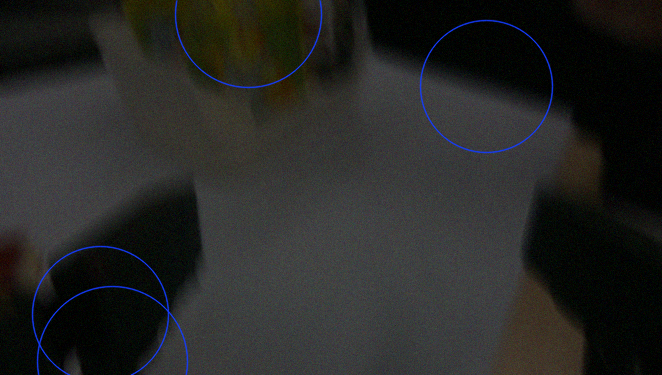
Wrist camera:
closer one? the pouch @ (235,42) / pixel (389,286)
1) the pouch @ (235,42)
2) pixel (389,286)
2
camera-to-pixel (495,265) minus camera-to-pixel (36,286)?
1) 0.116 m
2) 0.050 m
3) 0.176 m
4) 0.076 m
2
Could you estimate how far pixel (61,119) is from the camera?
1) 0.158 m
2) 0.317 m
2
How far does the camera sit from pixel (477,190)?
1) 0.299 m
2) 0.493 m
1
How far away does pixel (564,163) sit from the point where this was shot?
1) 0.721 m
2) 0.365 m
2
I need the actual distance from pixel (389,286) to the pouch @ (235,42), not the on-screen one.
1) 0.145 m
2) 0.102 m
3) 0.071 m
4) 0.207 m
4
